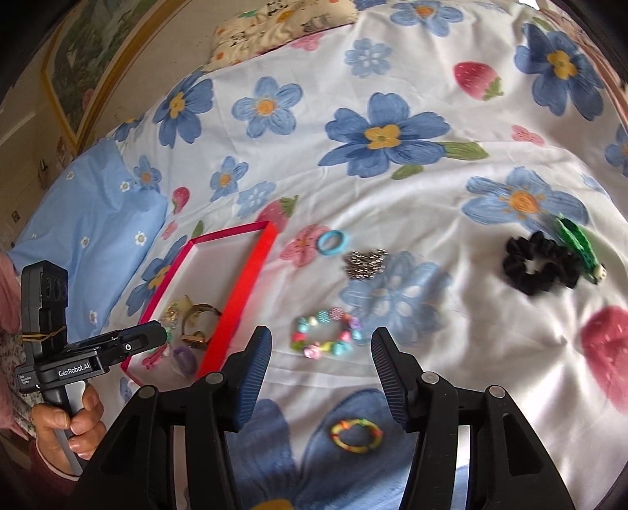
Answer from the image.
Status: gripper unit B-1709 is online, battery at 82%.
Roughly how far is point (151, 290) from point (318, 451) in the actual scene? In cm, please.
53.4 centimetres.

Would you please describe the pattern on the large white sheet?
The white sheet is printed with blue flowers and pinkish-red strawberries.

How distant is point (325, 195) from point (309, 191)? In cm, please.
4.9 centimetres.

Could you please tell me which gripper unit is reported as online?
The gripper unit reported as online is B-1709.

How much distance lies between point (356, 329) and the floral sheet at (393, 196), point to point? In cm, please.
19.7 centimetres.

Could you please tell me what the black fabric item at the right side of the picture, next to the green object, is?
It is a black hair scrunchie.

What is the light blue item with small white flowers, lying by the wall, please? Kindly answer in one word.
Pillow

